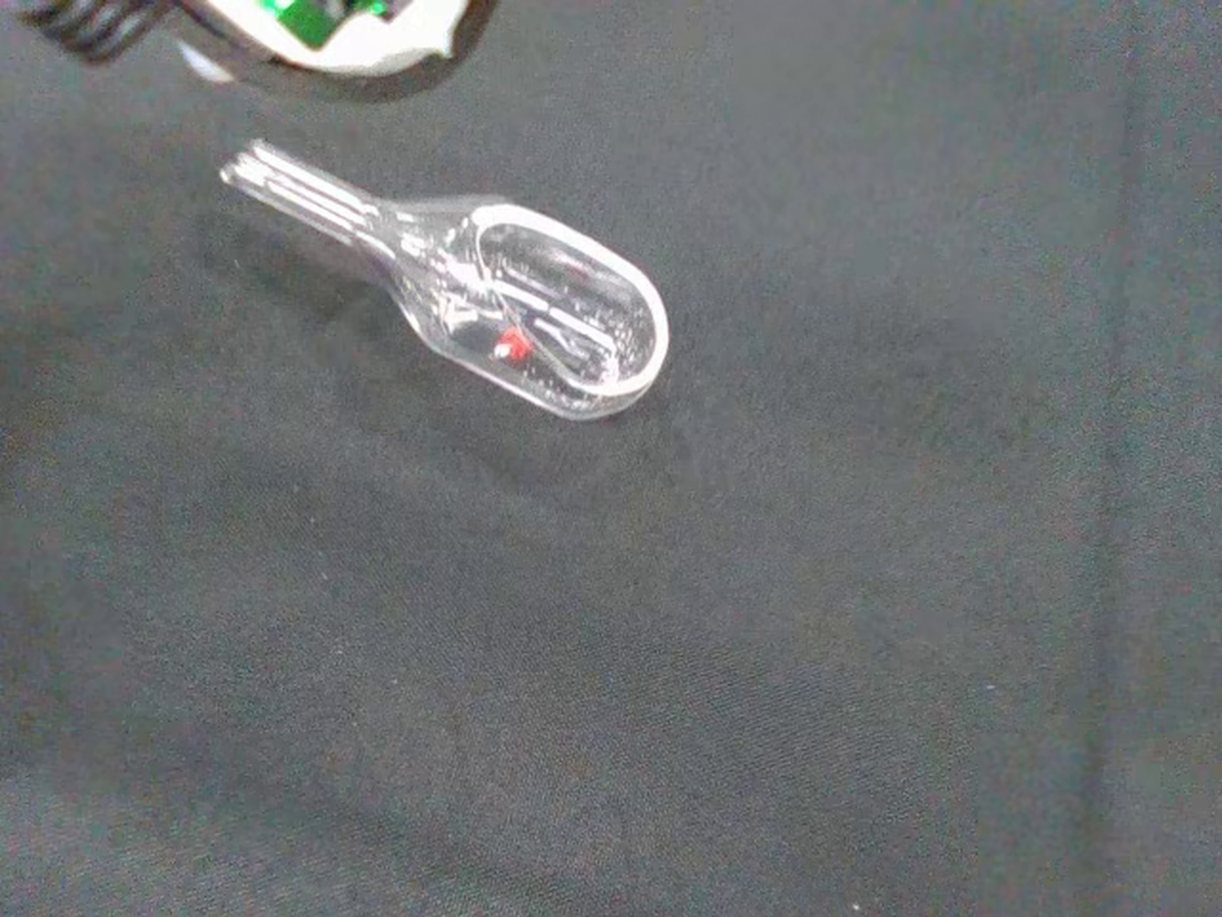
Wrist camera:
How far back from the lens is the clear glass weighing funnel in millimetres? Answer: 259 mm
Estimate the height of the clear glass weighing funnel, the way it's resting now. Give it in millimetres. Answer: 17 mm
